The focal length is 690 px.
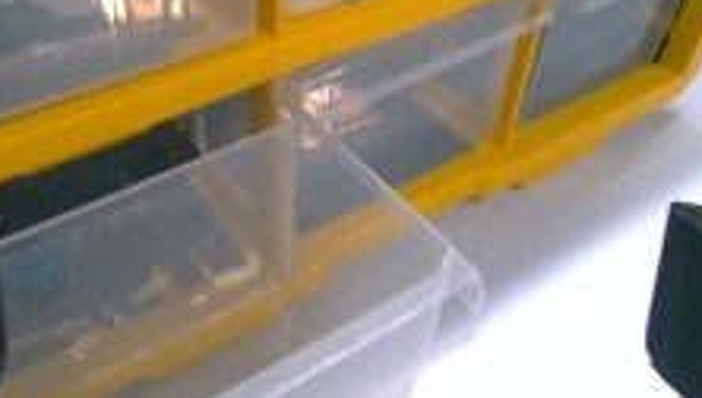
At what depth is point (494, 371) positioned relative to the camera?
263 millimetres

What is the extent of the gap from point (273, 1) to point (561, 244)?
0.18 m

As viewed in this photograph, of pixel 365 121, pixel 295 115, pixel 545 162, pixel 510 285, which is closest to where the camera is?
pixel 295 115

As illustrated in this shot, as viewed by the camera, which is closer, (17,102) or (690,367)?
(690,367)

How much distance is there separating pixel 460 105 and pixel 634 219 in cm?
10.3

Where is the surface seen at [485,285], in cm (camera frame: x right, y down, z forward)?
(5.3, 3.5, 29.2)

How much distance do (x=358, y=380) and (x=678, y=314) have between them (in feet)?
0.25

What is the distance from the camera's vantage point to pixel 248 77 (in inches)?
7.65

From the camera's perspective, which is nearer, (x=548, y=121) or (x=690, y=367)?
(x=690, y=367)

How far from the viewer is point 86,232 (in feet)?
0.58

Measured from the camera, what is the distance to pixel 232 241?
8.67 inches

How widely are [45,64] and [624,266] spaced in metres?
0.25

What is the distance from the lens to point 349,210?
0.19 m

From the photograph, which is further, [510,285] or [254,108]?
[510,285]

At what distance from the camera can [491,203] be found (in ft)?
1.08

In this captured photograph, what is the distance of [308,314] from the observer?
26.1 cm

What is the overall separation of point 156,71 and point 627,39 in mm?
252

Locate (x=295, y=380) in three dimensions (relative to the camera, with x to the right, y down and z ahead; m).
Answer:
(-0.011, 0.036, 0.136)

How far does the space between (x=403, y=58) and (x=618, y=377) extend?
142mm

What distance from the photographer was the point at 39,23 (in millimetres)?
151

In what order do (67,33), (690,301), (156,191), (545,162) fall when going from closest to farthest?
(690,301), (67,33), (156,191), (545,162)

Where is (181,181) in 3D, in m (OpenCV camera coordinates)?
(-0.047, -0.005, 0.186)

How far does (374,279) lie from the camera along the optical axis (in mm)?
193
